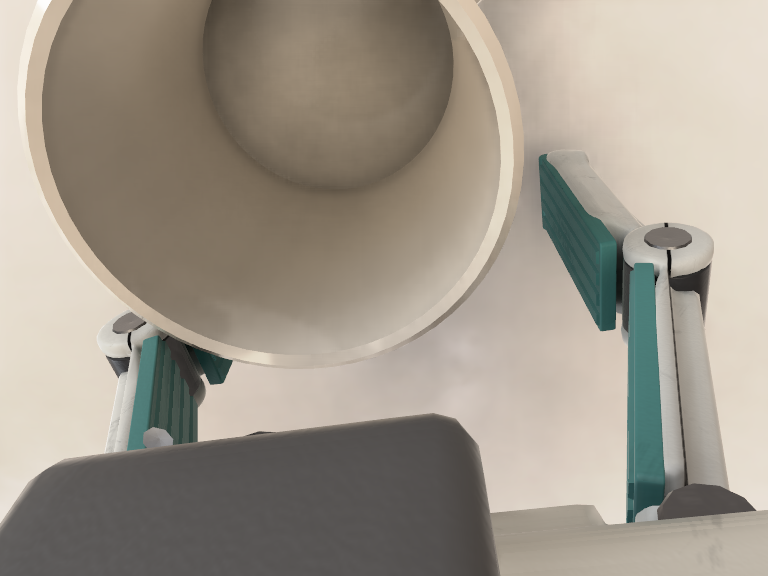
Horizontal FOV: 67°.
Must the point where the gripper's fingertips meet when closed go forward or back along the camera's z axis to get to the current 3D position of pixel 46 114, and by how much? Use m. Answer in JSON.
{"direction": "back", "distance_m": 0.070}

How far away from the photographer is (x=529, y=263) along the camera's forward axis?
0.22m

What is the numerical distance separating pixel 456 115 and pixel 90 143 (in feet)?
0.31

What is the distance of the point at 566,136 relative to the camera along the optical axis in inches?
7.69

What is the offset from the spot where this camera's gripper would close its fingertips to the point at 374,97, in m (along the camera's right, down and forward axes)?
(-0.007, -0.046, 0.012)

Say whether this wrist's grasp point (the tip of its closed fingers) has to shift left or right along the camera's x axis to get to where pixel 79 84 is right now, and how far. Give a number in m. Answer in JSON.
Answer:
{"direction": "left", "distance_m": 0.062}

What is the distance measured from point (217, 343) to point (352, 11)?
10.8cm

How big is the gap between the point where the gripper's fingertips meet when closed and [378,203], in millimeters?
17

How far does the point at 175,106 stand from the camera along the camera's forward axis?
0.16m

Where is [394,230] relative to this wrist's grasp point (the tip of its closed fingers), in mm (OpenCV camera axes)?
(-1, -1, -10)

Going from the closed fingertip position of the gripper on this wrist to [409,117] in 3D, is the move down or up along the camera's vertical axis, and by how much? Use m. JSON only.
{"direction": "up", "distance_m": 0.040}

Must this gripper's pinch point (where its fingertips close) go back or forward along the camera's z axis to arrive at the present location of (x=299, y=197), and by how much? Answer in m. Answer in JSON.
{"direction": "forward", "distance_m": 0.020}

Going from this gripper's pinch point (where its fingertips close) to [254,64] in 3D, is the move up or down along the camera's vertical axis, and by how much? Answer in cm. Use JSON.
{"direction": "up", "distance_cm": 5.5}

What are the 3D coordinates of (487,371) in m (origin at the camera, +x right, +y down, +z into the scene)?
(0.045, 0.036, 0.251)

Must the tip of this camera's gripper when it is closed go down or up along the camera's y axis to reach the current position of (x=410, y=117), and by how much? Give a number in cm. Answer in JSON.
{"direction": "up", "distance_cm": 4.0}

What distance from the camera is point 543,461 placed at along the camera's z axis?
280 mm

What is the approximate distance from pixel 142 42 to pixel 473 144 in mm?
80

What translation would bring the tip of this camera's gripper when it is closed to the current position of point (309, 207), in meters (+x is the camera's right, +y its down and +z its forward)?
(-0.028, -0.011, 0.016)

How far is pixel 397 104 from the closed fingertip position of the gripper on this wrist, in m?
0.05

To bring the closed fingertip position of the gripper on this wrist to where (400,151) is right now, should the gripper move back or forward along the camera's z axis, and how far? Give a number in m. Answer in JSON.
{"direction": "forward", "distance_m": 0.021}
